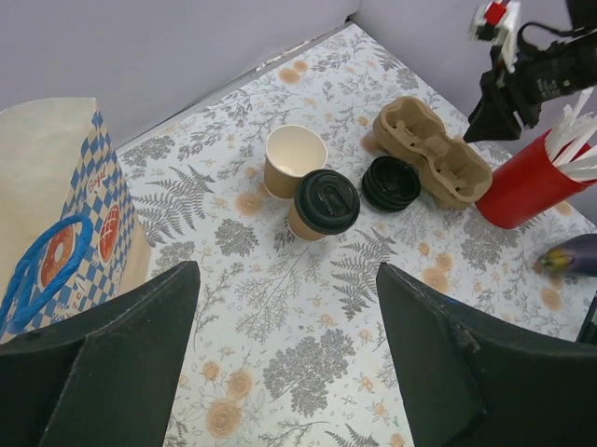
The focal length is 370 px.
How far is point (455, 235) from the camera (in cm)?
62.3
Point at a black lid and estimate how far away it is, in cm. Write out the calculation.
Pixel: (326, 197)
Edges: (304, 178), (351, 226)
Apparent span = sqrt((351 - 304)^2 + (226 - 178)^2) = 67 px
Physical span: about 8.5 cm
Depth = focal length * physical span / apparent span = 370 * 8.5 / 67 = 46.9 cm
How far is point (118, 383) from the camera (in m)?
0.082
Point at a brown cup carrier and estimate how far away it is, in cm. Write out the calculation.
Pixel: (409, 130)
Edges: (384, 107), (477, 199)
Apparent span = sqrt((477 - 384)^2 + (199 - 107)^2) = 131 px
Physical span: about 21.3 cm
Depth = focal length * physical span / apparent span = 370 * 21.3 / 131 = 60.2 cm
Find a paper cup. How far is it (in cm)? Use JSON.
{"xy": [295, 149], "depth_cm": 51.5}
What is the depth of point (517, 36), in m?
0.437
